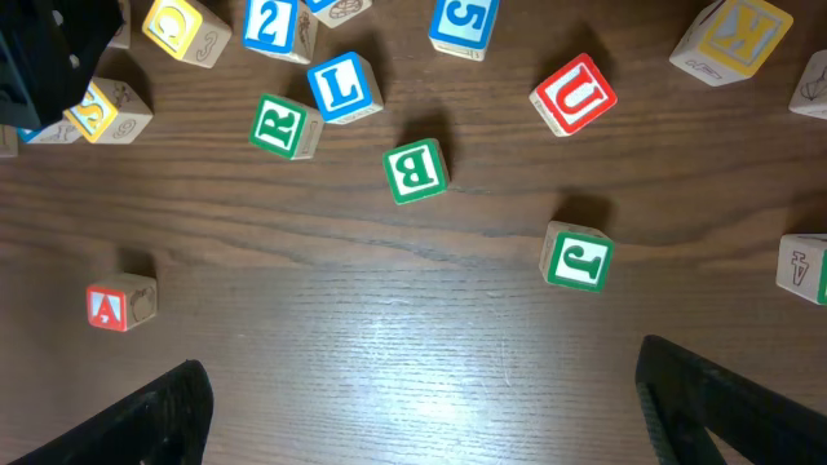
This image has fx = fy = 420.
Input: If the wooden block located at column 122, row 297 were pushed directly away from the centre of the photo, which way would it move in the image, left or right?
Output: left
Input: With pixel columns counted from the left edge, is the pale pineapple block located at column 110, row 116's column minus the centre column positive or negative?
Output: negative
